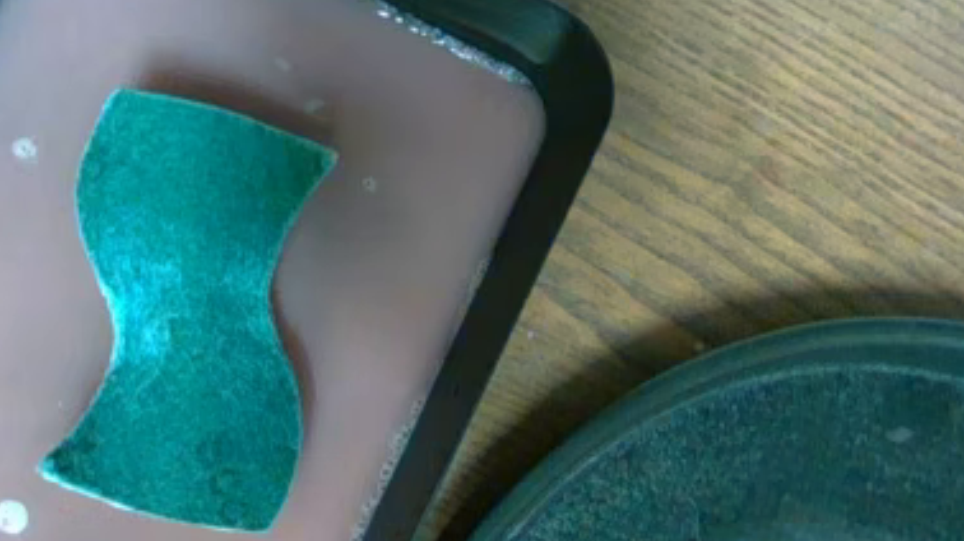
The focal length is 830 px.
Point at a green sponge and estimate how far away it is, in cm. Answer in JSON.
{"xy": [200, 179], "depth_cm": 22.6}
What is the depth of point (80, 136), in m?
0.251
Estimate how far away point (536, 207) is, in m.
0.255
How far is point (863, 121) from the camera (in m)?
0.286
